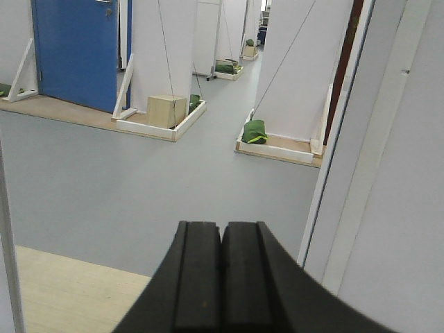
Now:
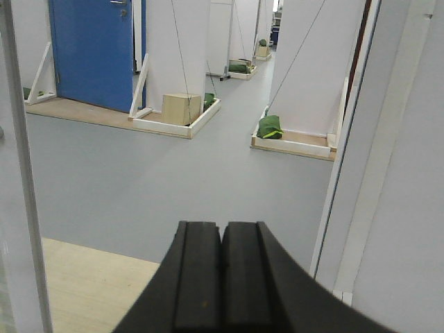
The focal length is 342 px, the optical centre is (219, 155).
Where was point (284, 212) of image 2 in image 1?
[266, 220]
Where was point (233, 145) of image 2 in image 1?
[218, 149]
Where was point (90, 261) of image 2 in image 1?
[69, 272]
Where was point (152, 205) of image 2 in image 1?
[134, 212]
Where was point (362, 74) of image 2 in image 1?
[341, 122]
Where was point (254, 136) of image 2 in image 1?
[238, 140]
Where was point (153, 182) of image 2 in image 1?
[136, 187]
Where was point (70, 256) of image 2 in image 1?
[49, 266]
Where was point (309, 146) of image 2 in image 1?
[292, 151]
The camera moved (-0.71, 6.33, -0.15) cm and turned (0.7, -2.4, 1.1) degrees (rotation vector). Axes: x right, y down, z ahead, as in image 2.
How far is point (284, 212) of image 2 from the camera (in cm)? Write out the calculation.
In image 1: (266, 220)
Lens distortion: small
With the camera's turn undone = (266, 220) rotated by (-0.7, 2.4, -1.1) degrees = (282, 224)
Parallax in y = 224 − 212 = 12 px
Pixels from centre = 224 − 155 = 69 px
Depth = (focal length × move down − pixels from centre × move ahead) / parallax = (342 × 6.33 − 69 × (-0.15)) / 12 = (2164.86 − (-10.35)) / 12 = 2175.21 / 12 = 181.3 cm
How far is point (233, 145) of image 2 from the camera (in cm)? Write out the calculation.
In image 1: (218, 149)
Lens distortion: small
With the camera's turn undone = (218, 149) rotated by (-0.7, 2.4, -1.1) degrees = (232, 153)
Parallax in y = 153 − 145 = 8 px, too small to triangulate
Depth by eye ≈ 261.9 cm
